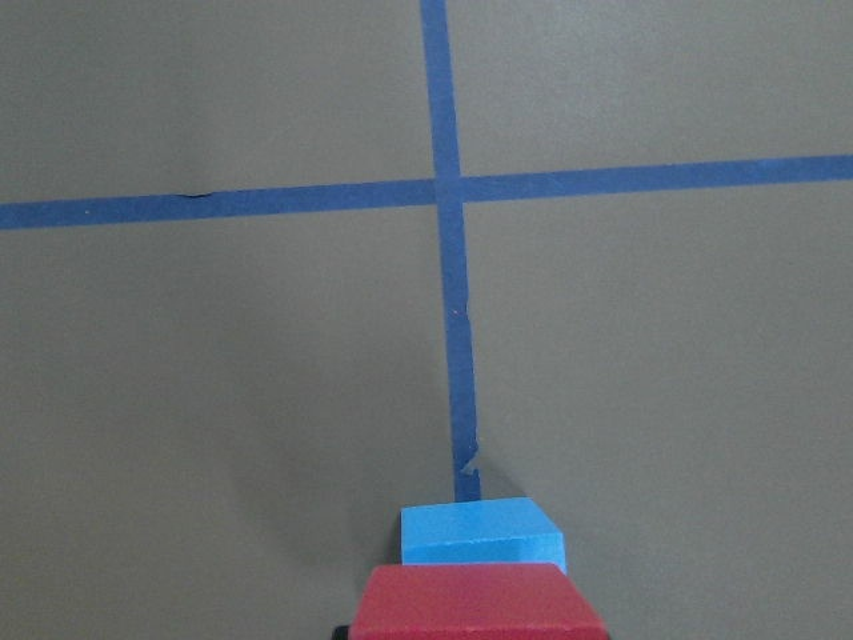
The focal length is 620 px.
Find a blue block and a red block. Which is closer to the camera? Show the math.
Blue block: at (508, 530), depth ≈ 19.3 cm
Red block: at (513, 600), depth ≈ 13.6 cm
Compare the depths: 13.6 < 19.3
Closer to the camera: red block
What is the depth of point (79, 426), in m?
0.23
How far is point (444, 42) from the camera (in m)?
0.24
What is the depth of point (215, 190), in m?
0.23
